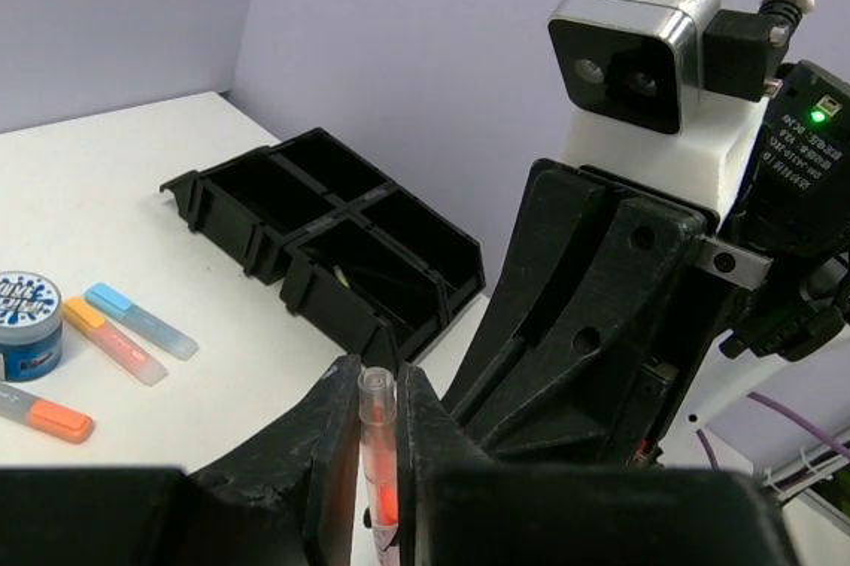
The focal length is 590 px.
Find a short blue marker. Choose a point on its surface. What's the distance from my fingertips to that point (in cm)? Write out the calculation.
Where the fingertips would meet: at (378, 376), depth ≈ 14.9 cm
Short blue marker: at (102, 297), depth ≈ 55.9 cm
Forward = object depth - fingertip depth = 55.9 - 14.9 = 41.0 cm
Right of the fingertips ≈ -28.2 cm
Down from the fingertips ≈ -2.9 cm
Distance = √(forward² + right² + down²) = √(41.0² + (-28.2)² + (-2.9)²) = 49.8 cm
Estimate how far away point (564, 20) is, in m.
0.166
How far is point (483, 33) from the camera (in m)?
0.724
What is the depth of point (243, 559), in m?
0.046
